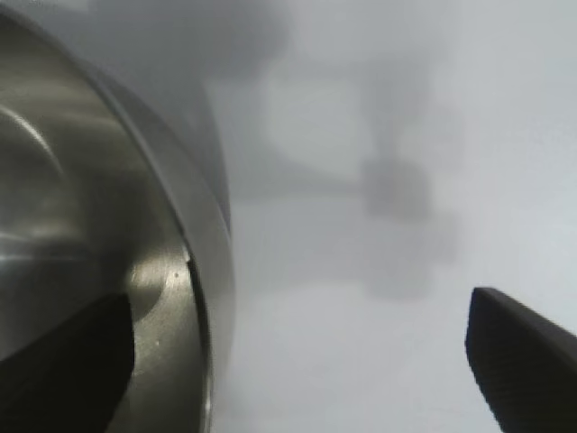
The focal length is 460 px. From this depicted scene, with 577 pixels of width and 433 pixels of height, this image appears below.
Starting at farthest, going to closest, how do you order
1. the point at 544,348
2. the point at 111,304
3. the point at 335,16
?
the point at 335,16, the point at 111,304, the point at 544,348

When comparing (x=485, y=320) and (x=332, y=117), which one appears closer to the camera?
(x=485, y=320)

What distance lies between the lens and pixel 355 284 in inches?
7.52

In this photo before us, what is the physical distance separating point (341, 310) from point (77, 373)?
117 millimetres

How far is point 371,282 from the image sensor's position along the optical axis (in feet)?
0.624

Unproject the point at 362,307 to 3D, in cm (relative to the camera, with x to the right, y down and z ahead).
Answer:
(2.9, 4.2, 19.1)

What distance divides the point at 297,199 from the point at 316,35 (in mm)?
67

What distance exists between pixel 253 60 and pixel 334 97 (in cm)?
3.7

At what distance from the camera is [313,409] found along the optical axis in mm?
200

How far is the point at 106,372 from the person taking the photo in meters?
0.106

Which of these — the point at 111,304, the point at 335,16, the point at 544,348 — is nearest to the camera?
the point at 544,348

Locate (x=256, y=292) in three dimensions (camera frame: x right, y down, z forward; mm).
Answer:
(-15, 37, 199)

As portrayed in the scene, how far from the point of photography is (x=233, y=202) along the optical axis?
0.201m

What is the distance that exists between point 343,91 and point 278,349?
111 millimetres

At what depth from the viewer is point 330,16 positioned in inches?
7.27

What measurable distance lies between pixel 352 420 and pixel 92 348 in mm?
133

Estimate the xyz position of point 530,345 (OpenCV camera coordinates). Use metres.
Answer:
(0.048, 0.028, 0.093)

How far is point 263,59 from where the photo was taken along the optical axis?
19.3 cm

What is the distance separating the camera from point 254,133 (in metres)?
0.196

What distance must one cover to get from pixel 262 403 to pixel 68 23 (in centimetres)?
18.9

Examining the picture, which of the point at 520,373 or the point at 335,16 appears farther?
the point at 335,16

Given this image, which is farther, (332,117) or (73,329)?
(332,117)

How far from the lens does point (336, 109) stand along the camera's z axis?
0.188 meters
